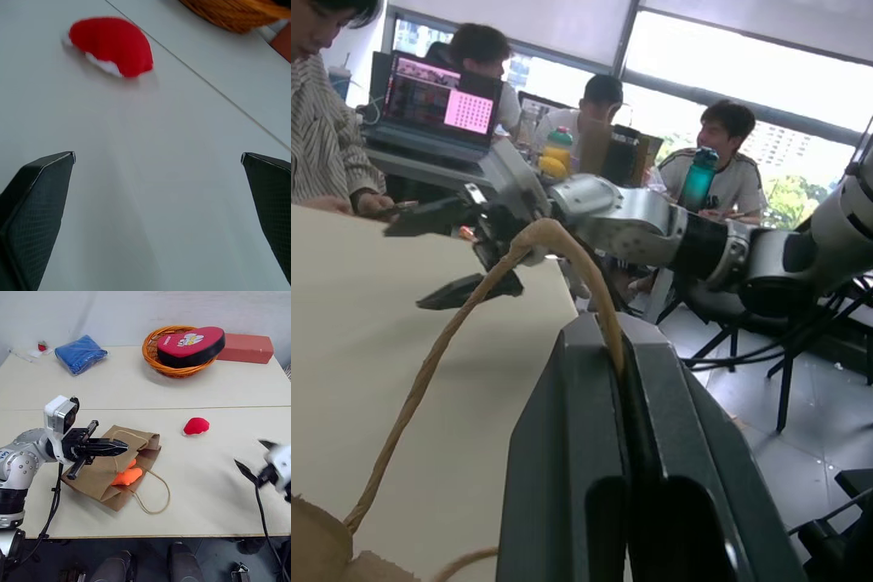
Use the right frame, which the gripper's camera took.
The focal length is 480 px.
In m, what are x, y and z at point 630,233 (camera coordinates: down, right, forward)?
(-0.052, 0.043, 0.441)

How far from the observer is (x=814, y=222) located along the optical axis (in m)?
0.413

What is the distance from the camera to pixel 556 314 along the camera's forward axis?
21.34 inches

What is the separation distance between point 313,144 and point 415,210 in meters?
0.712

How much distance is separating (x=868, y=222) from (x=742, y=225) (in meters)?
0.125

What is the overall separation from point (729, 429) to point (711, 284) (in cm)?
42.1

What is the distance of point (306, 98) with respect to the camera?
3.002ft

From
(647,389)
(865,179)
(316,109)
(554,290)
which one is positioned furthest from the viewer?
(316,109)

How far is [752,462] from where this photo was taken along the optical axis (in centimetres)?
6.3

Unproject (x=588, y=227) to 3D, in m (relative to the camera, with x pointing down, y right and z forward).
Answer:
(-0.057, 0.005, 0.435)

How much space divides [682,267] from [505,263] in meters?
0.380

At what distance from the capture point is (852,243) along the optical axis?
0.381 metres

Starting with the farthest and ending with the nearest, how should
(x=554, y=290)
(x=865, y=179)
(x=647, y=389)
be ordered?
(x=554, y=290) → (x=865, y=179) → (x=647, y=389)

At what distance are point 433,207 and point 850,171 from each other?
0.330 meters

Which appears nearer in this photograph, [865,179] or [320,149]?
[865,179]

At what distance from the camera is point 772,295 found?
0.436 metres

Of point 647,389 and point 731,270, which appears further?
point 731,270

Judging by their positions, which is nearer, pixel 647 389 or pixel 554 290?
pixel 647 389

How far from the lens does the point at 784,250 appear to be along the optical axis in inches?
16.87

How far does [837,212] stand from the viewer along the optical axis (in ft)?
1.263

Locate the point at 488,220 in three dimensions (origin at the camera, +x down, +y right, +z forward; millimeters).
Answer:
(-58, -79, 398)

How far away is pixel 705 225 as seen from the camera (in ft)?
1.520
